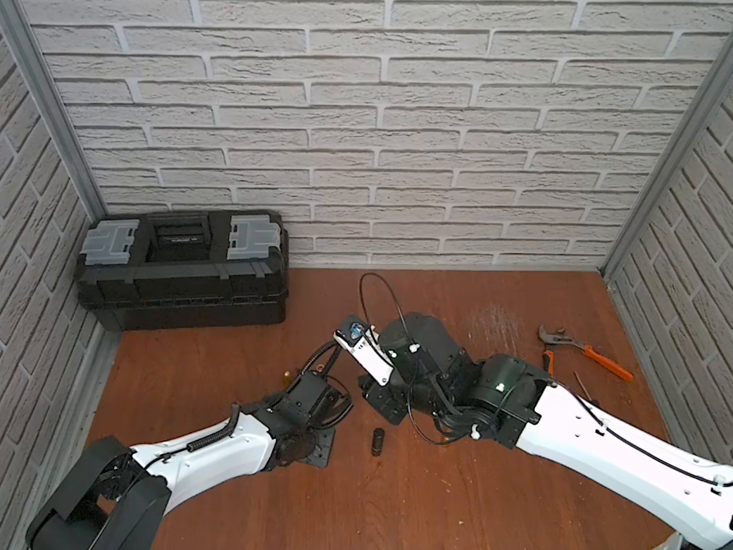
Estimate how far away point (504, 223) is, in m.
1.179
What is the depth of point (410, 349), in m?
0.523
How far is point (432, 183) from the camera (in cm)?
109.5
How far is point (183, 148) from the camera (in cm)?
103.3
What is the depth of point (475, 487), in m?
0.900
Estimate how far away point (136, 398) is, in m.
1.004
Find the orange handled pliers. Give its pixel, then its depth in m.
(548, 340), 1.089 m
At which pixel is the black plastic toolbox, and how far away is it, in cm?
(127, 270), 97.9 cm
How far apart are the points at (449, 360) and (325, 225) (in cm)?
70.3
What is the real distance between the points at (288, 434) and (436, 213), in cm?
70.0
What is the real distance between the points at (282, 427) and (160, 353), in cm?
54.5
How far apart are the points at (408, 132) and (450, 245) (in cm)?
31.7
